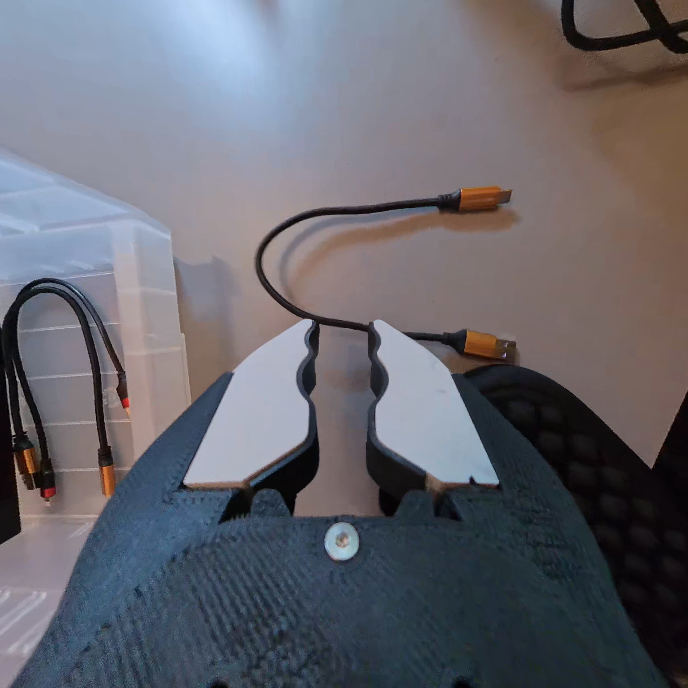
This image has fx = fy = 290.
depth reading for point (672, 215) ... 15.7 cm
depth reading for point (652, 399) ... 16.3 cm
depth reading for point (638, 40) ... 14.6 cm
